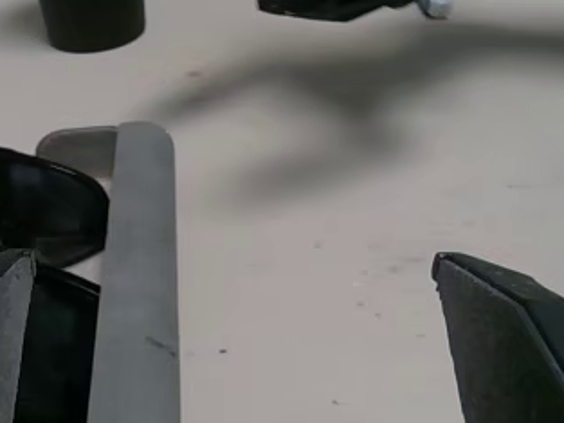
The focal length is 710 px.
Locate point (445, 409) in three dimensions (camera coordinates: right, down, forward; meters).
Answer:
(0.043, 0.053, 0.199)

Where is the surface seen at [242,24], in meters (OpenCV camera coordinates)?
(-0.024, -0.112, 0.420)

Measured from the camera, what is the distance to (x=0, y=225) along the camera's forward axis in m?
0.225

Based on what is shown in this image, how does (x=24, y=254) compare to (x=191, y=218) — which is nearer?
(x=24, y=254)

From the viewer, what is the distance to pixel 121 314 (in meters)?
0.191

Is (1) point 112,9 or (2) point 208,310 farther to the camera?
(1) point 112,9

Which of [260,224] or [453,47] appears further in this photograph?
[453,47]

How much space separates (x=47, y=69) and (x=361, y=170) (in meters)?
0.195

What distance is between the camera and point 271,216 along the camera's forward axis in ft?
0.883

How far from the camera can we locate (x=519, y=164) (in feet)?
0.961

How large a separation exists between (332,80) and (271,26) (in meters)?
0.080

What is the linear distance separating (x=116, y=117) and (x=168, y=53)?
0.239ft

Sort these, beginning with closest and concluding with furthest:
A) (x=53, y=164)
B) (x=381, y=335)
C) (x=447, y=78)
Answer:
1. (x=381, y=335)
2. (x=53, y=164)
3. (x=447, y=78)

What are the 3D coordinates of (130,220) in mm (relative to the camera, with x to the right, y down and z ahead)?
(-49, 3, 225)

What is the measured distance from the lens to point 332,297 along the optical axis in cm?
23.3

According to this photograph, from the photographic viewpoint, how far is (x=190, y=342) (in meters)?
0.218

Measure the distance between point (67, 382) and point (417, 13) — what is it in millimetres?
312

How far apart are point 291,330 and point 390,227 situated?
6.2cm

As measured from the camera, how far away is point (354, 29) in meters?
0.405

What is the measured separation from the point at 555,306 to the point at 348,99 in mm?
249

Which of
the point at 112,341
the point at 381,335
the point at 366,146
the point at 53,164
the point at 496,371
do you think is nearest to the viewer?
the point at 496,371

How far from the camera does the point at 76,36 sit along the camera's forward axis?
1.271ft

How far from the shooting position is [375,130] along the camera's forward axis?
1.041ft
